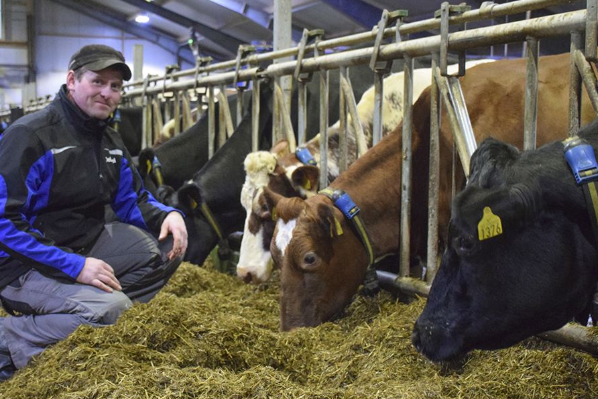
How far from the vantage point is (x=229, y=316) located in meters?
3.79

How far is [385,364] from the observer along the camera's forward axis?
3.27 meters

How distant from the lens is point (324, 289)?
401 centimetres

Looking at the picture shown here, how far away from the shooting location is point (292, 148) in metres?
5.86

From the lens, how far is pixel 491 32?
3.66 metres

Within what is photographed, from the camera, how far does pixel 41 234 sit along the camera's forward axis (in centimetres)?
337

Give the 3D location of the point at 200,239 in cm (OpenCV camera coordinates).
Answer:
(-87, 35, 621)

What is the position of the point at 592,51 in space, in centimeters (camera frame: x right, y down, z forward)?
(127, -64, 308)

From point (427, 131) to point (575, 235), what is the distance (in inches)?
90.1

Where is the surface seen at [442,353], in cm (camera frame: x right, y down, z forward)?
(51, 54, 249)

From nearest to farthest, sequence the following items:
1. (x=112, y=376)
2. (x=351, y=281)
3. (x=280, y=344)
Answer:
(x=112, y=376), (x=280, y=344), (x=351, y=281)

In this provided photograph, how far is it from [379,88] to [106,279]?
7.76ft

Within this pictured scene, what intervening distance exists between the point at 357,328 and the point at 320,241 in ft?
1.84

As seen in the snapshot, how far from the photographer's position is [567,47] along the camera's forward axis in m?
13.9

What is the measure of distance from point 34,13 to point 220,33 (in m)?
9.67

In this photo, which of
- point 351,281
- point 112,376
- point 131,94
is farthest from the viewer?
point 131,94

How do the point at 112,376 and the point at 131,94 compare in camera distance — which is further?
the point at 131,94

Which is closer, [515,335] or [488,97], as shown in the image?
[515,335]

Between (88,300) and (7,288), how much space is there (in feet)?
1.57

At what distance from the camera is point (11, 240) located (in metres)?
3.27

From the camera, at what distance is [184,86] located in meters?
8.27

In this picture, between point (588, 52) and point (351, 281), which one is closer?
point (588, 52)

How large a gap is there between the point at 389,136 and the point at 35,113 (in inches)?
83.2
